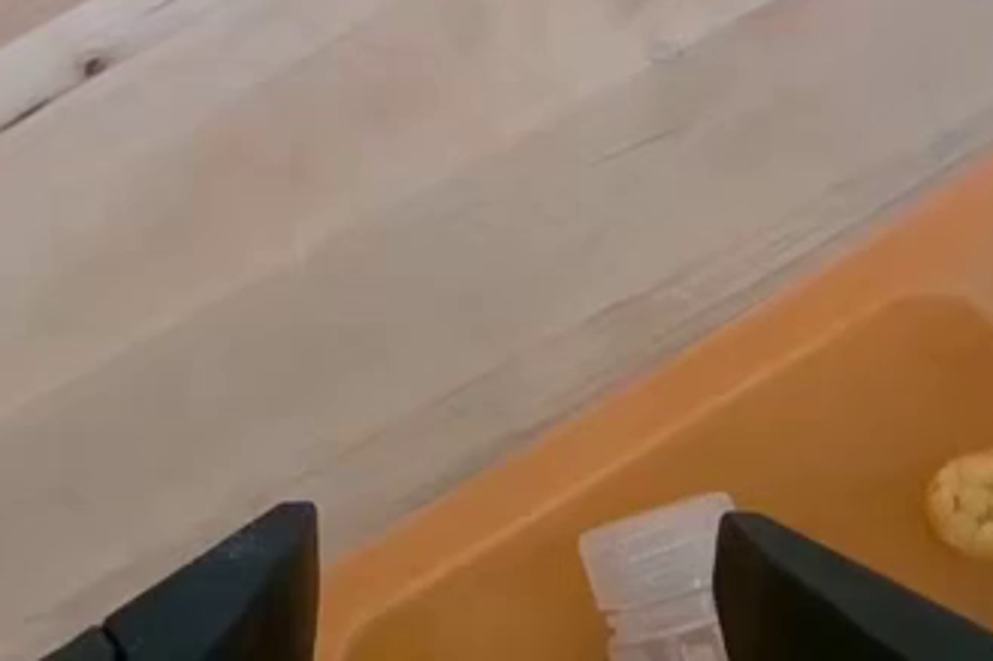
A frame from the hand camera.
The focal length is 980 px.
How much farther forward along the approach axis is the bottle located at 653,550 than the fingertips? Counting only the direction the gripper points, the bottle located at 653,550 is ahead of the jaw tips by 73 millimeters.
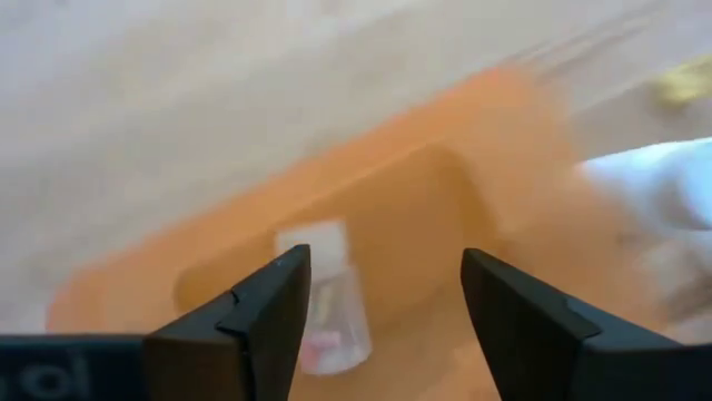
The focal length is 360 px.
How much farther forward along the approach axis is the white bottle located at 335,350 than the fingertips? Counting only the direction the gripper points, the white bottle located at 335,350 is ahead of the jaw tips by 31 millimeters.
